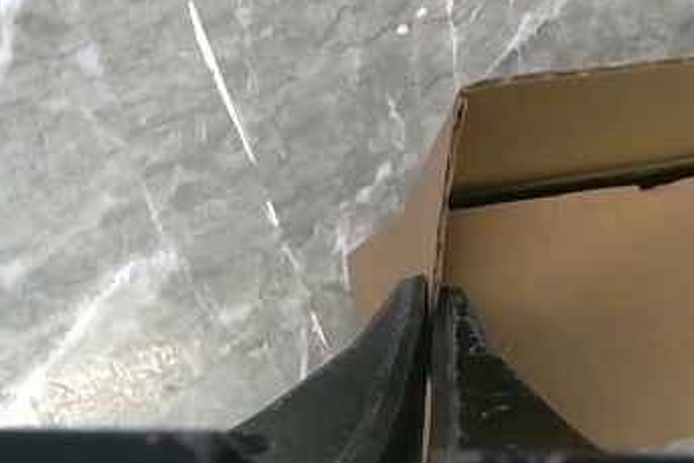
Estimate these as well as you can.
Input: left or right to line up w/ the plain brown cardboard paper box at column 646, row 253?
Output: right
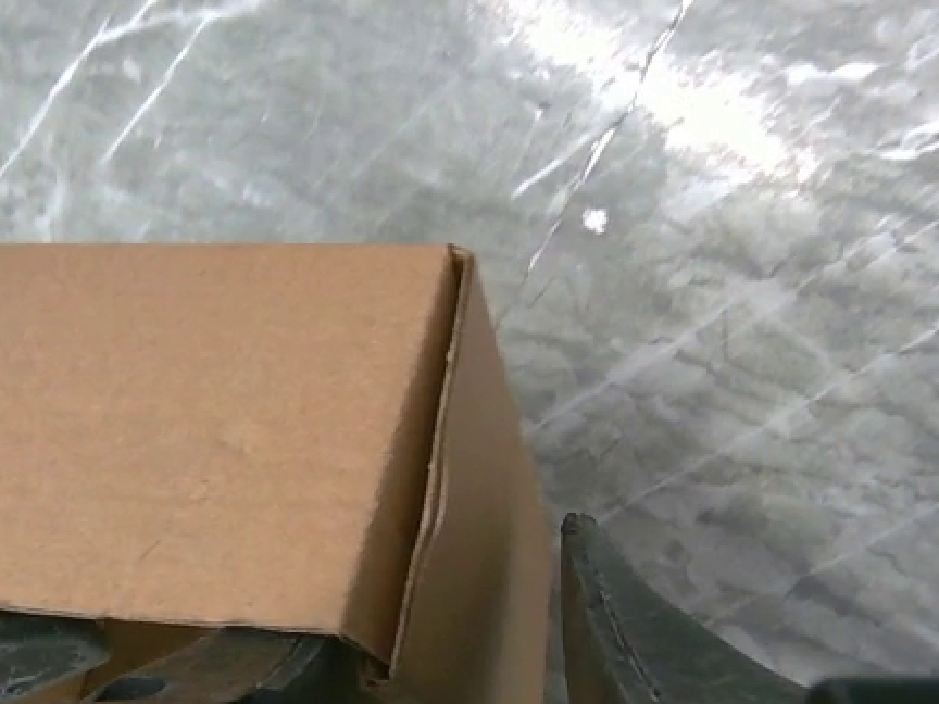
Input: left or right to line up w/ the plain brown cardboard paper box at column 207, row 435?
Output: left
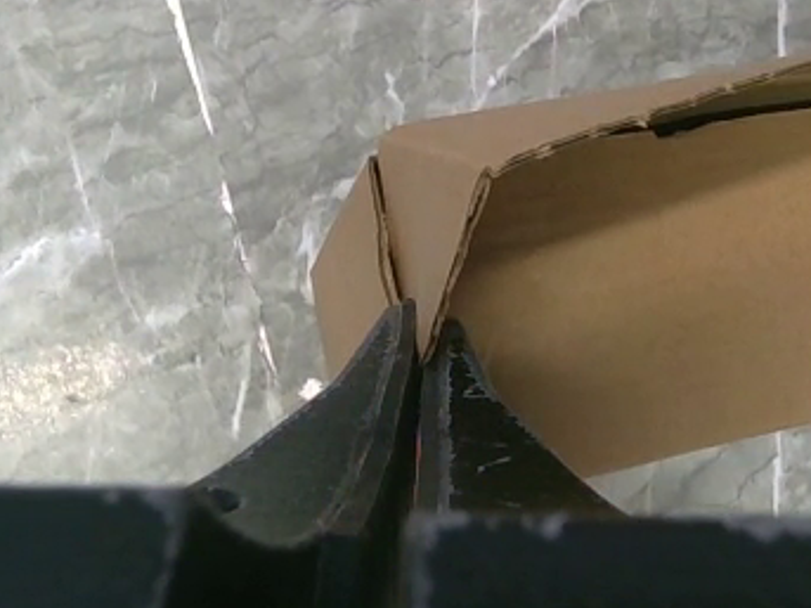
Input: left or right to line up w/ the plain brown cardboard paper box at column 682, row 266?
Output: right
